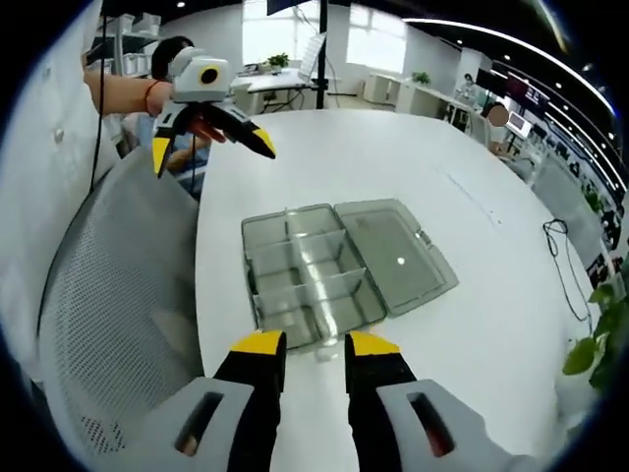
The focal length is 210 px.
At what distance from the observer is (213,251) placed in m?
0.27

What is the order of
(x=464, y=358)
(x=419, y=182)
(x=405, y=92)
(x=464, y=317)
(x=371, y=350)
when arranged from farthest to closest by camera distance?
(x=405, y=92)
(x=419, y=182)
(x=464, y=317)
(x=464, y=358)
(x=371, y=350)

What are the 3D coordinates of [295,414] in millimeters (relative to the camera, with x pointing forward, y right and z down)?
(146, -19, 165)

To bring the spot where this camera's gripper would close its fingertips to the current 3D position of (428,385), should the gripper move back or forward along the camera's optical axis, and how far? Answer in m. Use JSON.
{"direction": "back", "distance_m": 0.074}

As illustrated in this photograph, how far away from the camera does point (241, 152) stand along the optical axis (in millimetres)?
453

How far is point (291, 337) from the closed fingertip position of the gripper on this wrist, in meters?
0.09

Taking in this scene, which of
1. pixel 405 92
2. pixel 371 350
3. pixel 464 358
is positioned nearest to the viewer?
pixel 371 350

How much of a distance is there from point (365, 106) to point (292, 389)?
4.54 m

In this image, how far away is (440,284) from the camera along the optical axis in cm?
21.4

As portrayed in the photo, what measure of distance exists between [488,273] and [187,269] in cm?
47.6

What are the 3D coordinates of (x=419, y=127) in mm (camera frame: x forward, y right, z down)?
(692, 432, -471)

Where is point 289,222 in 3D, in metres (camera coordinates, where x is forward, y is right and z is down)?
(0.263, -0.033, -0.023)

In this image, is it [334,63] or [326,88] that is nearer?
[326,88]

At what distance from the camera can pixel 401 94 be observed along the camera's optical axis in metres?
2.95

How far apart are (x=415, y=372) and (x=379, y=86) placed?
5010mm

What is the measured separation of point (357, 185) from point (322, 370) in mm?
313

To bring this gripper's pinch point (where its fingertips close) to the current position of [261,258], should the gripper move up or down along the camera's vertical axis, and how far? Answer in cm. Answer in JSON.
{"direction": "up", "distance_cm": 4.3}

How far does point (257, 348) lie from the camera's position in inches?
3.34

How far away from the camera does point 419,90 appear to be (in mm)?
2638

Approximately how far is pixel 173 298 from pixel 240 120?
0.797 ft

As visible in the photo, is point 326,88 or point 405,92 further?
point 405,92

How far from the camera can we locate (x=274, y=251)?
220mm

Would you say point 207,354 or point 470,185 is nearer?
point 207,354

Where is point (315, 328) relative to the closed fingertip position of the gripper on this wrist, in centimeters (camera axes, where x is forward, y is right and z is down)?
(8.0, -0.3, 3.1)

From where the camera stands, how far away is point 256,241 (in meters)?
0.26

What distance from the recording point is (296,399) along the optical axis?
15.7cm

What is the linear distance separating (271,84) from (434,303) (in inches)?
36.02
